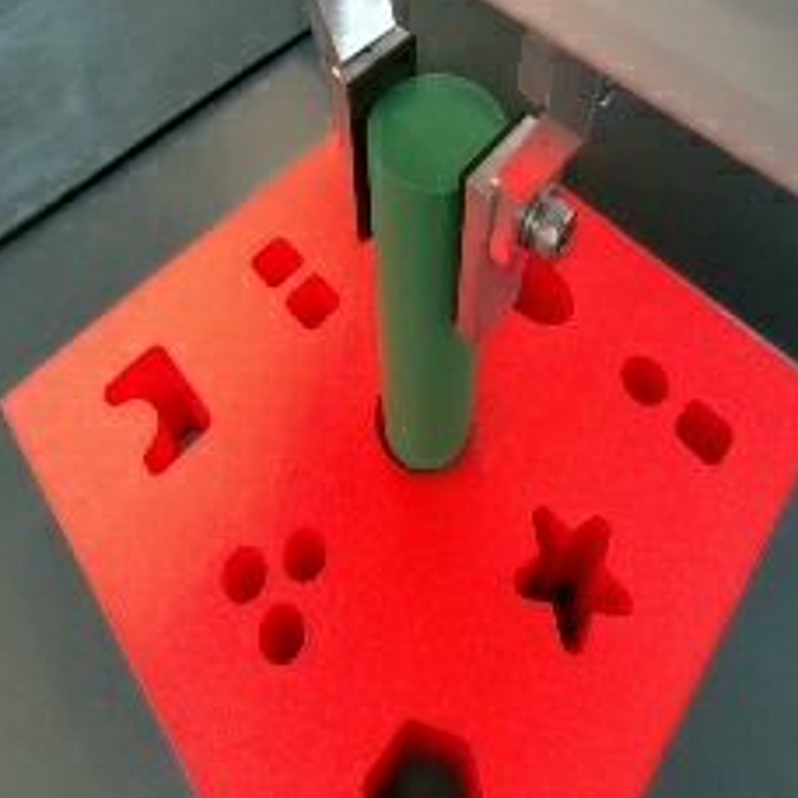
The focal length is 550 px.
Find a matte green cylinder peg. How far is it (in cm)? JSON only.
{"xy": [425, 131], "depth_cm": 12.6}
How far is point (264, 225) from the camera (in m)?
0.249
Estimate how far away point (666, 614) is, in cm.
17.2
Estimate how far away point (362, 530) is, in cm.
18.5
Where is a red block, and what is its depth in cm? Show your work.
Pixel: (299, 610)
Opposite edges: (66, 347), (704, 660)
Span in pixels = sqrt((704 - 66)^2 + (660 - 347)^2) = 711 px
Actual span ≈ 24.5 cm
Depth = focal length * actual span / span in pixels = 550 * 24.5 / 711 = 19.0 cm
